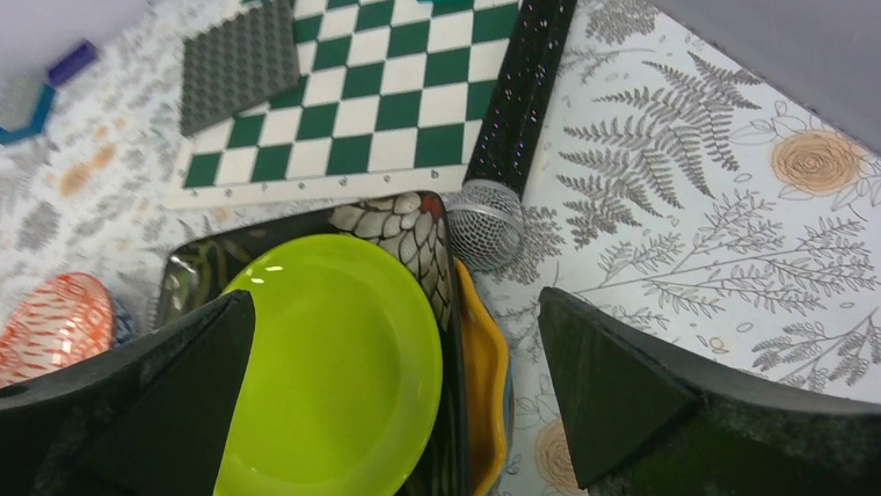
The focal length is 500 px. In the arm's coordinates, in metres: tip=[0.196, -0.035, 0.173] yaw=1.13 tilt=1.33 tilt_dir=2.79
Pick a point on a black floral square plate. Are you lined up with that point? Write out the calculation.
Black floral square plate: pixel (398, 221)
Where the gripper would land, going straight down: (474, 365)
Error right in the picture: about -0.034 m
Error up in the picture: about 0.078 m
Picture right, in the arm's axes = (cos(yaw), sin(yaw)) = (cos(1.13), sin(1.13)) = (0.427, 0.904)
Picture up, in the arm's axes = (-sin(yaw), cos(yaw)) = (-0.904, 0.427)
Move = error right * picture right + error up * picture up = -0.034 * (0.427, 0.904) + 0.078 * (-0.904, 0.427) = (-0.085, 0.003) m
Target = tip + move = (0.196, -0.035) + (-0.085, 0.003) = (0.111, -0.032) m
Distance to move = sqrt((-0.085)^2 + 0.003^2) = 0.085 m
Lined up (within 0.02 m)? 0.085 >= 0.02, so no
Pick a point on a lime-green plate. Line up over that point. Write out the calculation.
Lime-green plate: pixel (340, 395)
Where the gripper would land, going straight down: (474, 365)
Error right in the picture: about -0.069 m
Error up in the picture: about -0.010 m
Picture right, in the arm's axes = (cos(yaw), sin(yaw)) = (cos(1.13), sin(1.13)) = (0.427, 0.904)
Picture up, in the arm's axes = (-sin(yaw), cos(yaw)) = (-0.904, 0.427)
Move = error right * picture right + error up * picture up = -0.069 * (0.427, 0.904) + (-0.010) * (-0.904, 0.427) = (-0.020, -0.067) m
Target = tip + move = (0.196, -0.035) + (-0.020, -0.067) = (0.176, -0.102) m
Distance to move = sqrt((-0.020)^2 + (-0.067)^2) = 0.070 m
Already lined up (within 0.02 m)? 0.070 >= 0.02, so no
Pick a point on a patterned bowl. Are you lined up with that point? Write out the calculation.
Patterned bowl: pixel (59, 323)
Where the gripper would land, going straight down: (474, 365)
Error right in the picture: about -0.329 m
Error up in the picture: about 0.058 m
Picture right, in the arm's axes = (cos(yaw), sin(yaw)) = (cos(1.13), sin(1.13)) = (0.427, 0.904)
Picture up, in the arm's axes = (-sin(yaw), cos(yaw)) = (-0.904, 0.427)
Move = error right * picture right + error up * picture up = -0.329 * (0.427, 0.904) + 0.058 * (-0.904, 0.427) = (-0.193, -0.273) m
Target = tip + move = (0.196, -0.035) + (-0.193, -0.273) = (0.003, -0.308) m
Distance to move = sqrt((-0.193)^2 + (-0.273)^2) = 0.334 m
Lined up (within 0.02 m)? 0.334 >= 0.02, so no
